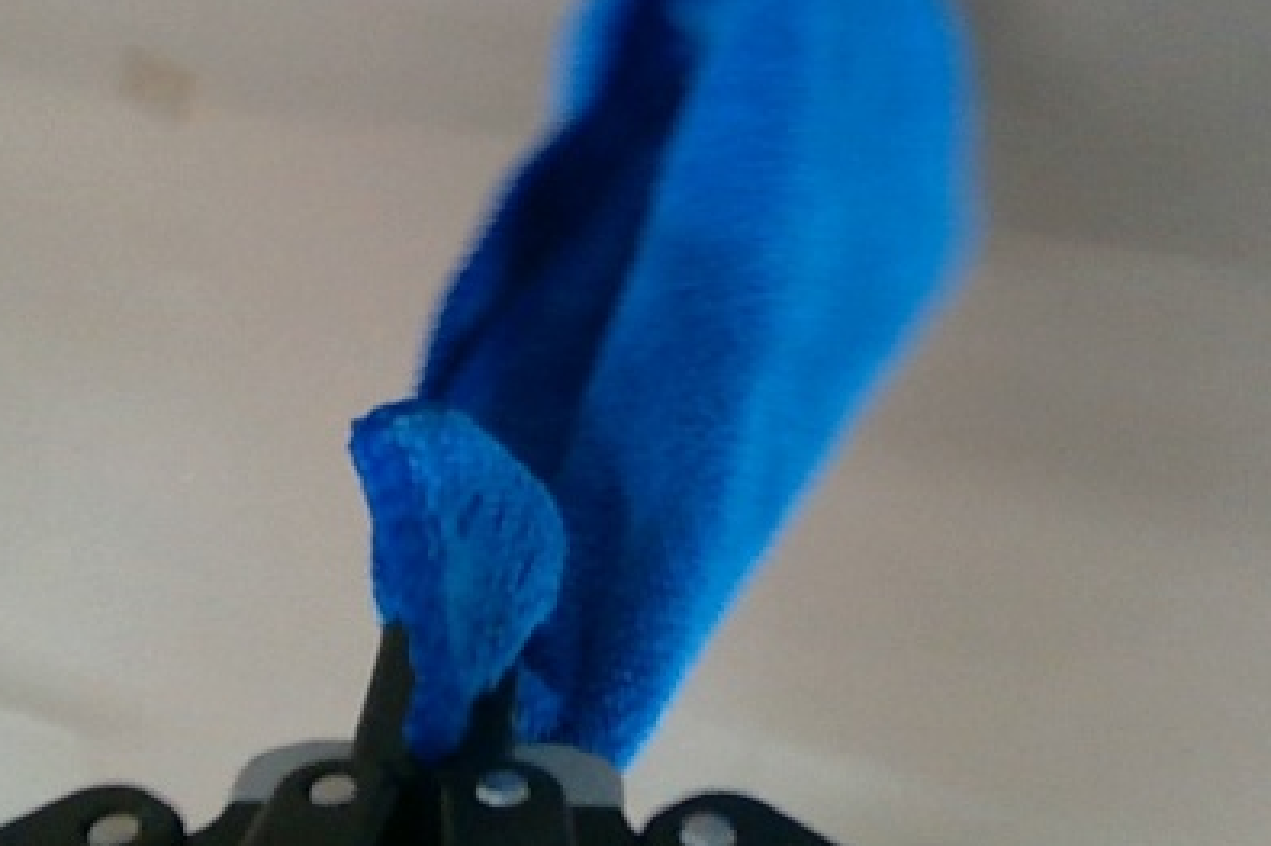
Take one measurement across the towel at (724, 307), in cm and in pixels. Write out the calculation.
Real span ≈ 9.6 cm
Edge pixels: (519, 169), (863, 400)
Span in pixels = sqrt((863 - 519)^2 + (400 - 169)^2) = 414 px
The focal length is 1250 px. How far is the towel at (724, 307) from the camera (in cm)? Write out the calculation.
Distance from the camera = focal length * real span / span in pixels = 1250 * 9.6 / 414 = 29.0 cm
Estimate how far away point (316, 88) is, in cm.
45.1
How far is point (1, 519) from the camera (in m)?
0.628
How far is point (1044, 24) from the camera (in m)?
0.361
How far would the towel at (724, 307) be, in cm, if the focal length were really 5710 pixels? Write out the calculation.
Distance from the camera = focal length * real span / span in pixels = 5710 * 9.6 / 414 = 132.4 cm
